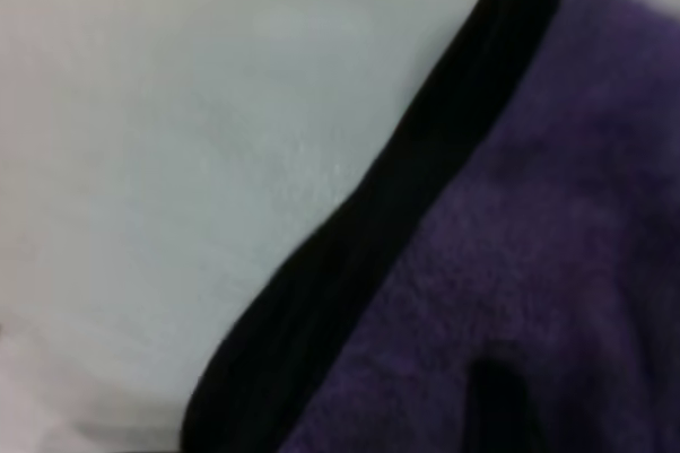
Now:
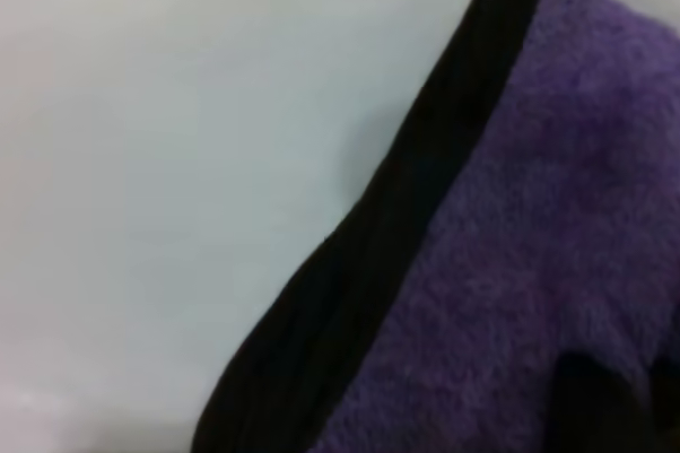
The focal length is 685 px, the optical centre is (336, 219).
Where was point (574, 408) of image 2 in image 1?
on the gripper
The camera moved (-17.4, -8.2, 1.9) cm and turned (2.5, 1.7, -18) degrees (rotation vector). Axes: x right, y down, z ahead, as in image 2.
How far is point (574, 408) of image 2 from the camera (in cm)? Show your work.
Match in image 1: it moves with the camera, so can't triangulate
Estimated depth ~ 10.4 cm
